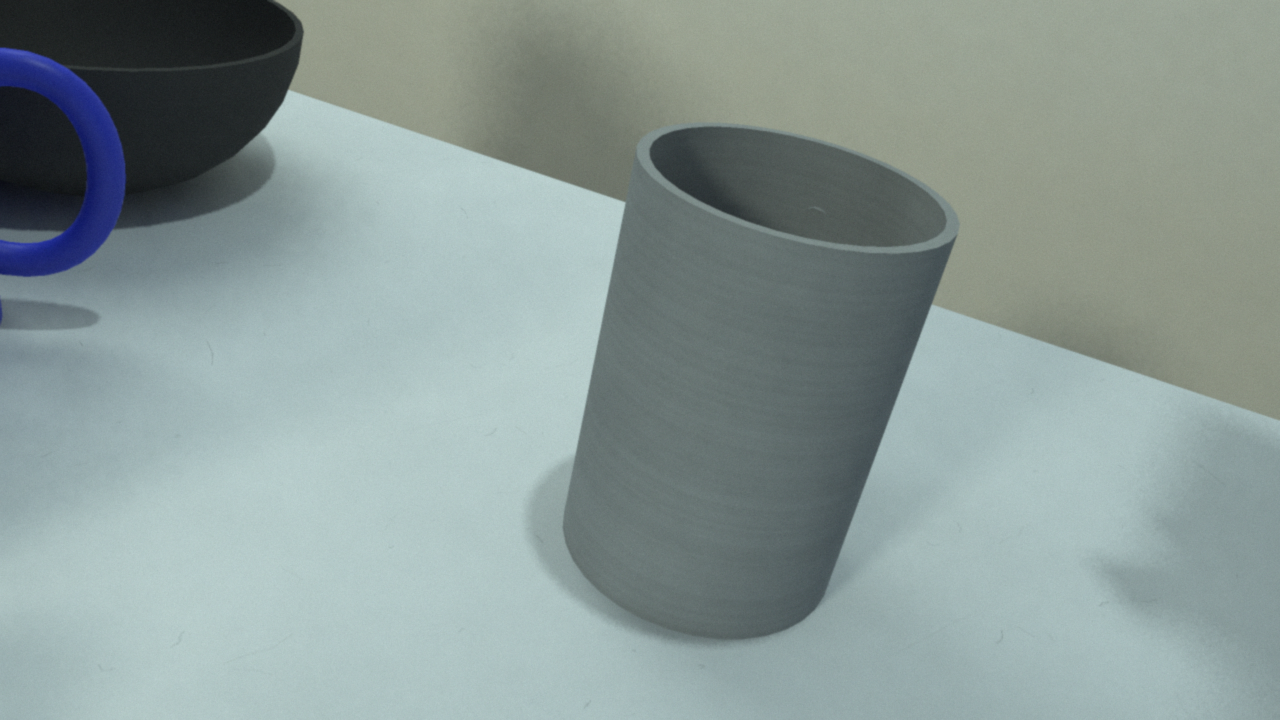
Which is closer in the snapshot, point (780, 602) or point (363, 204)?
point (780, 602)

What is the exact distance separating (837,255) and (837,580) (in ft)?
0.38

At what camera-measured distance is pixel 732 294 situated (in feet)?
0.72

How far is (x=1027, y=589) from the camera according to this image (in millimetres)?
307

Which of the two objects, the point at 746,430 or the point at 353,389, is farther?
the point at 353,389

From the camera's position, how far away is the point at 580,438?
10.88 inches

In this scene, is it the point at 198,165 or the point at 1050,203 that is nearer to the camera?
the point at 198,165

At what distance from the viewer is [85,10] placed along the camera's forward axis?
1.539 ft

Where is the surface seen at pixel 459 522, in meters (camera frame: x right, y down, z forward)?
(-0.049, 0.044, 0.285)

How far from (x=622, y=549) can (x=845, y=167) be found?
0.372 feet

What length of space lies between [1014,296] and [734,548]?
51.5cm

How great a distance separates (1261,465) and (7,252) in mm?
437

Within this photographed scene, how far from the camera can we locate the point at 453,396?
0.34 m

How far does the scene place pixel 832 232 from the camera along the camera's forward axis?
11.14 inches

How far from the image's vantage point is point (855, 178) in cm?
27.4

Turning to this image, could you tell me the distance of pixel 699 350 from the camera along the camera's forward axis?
22.9cm

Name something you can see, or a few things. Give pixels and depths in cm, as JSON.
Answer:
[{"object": "mug", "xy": [746, 371], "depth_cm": 22.7}]

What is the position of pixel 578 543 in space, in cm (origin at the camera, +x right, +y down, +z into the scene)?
(-1.6, 4.8, 27.6)
